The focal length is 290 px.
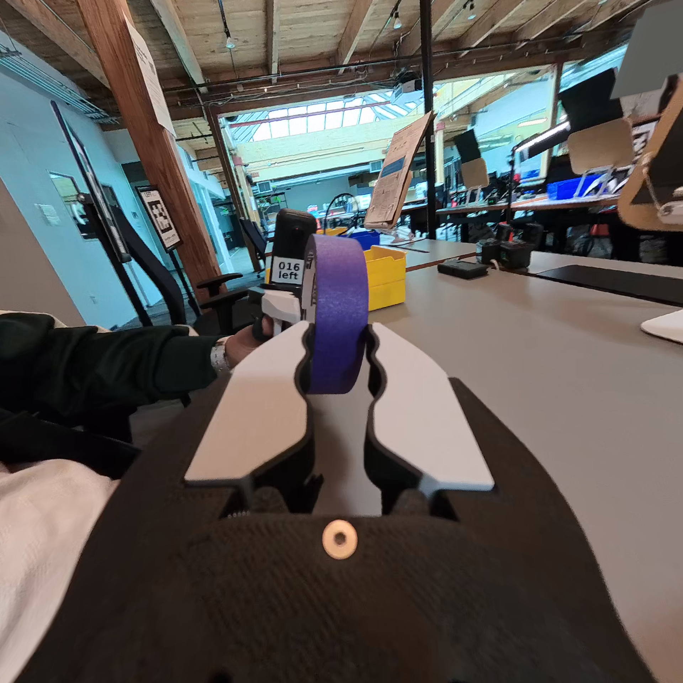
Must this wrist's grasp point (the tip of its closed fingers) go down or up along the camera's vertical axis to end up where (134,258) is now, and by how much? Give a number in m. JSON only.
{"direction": "up", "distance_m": 0.274}

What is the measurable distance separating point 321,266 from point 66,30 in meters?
5.539

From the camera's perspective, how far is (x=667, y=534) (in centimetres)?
16.6

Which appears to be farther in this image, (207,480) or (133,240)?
(133,240)

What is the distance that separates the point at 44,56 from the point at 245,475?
604.7 centimetres

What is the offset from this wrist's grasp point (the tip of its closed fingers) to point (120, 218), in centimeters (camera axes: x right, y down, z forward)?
(-86.8, -47.8, 98.2)

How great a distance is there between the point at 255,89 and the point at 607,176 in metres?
5.606

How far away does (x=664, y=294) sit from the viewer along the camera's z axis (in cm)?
43.0

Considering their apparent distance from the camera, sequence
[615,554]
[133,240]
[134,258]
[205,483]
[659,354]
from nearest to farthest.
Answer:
[205,483], [615,554], [659,354], [134,258], [133,240]

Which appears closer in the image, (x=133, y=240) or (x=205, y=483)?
(x=205, y=483)

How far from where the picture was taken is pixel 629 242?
1.940 metres

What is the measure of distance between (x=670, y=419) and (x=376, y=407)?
0.991 feet

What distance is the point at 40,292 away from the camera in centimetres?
300.6

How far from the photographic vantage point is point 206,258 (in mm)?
1775

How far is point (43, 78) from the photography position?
133.36 inches

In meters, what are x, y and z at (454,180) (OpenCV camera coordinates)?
(1.431, -2.044, 3.631)

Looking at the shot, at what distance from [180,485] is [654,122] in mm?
3299

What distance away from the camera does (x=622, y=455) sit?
0.701 feet

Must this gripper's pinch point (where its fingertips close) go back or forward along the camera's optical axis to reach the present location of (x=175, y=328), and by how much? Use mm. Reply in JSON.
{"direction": "forward", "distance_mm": 251}

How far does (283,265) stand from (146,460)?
28.7 cm

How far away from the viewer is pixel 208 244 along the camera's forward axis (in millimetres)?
1791

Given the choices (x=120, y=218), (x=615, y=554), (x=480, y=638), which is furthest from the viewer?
(x=120, y=218)

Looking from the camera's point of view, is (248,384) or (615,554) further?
(615,554)

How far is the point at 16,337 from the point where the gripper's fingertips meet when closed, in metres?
0.422

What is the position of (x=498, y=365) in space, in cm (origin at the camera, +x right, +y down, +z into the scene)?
(18.9, 2.9, 34.5)

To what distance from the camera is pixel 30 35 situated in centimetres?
317.1

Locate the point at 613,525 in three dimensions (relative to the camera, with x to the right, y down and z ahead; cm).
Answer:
(16.5, 11.2, 17.4)
